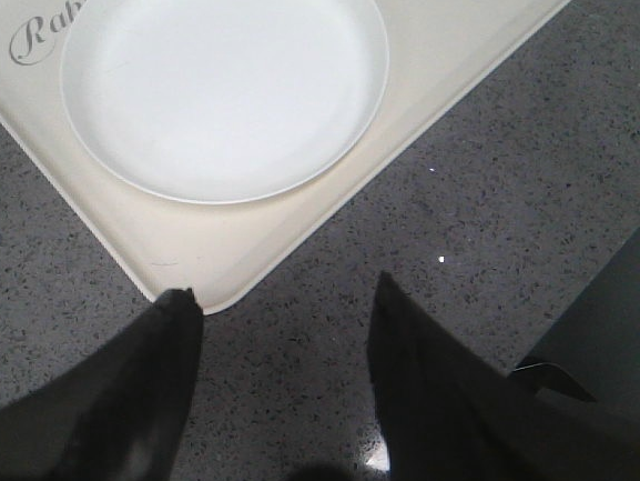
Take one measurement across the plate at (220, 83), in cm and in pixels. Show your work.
Physical span ~ 18.0 cm
Edge pixels: (61, 82), (385, 82)
Span in the image = 385 - 61 = 324 px
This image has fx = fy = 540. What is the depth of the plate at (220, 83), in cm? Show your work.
Depth = focal length * physical span / span in the image = 540 * 18.0 / 324 = 30.0 cm
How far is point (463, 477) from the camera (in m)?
0.076
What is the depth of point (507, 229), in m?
0.283
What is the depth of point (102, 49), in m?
0.331
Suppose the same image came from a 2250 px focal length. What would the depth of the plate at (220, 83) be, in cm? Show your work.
Depth = focal length * physical span / span in the image = 2250 * 18.0 / 324 = 125.0 cm
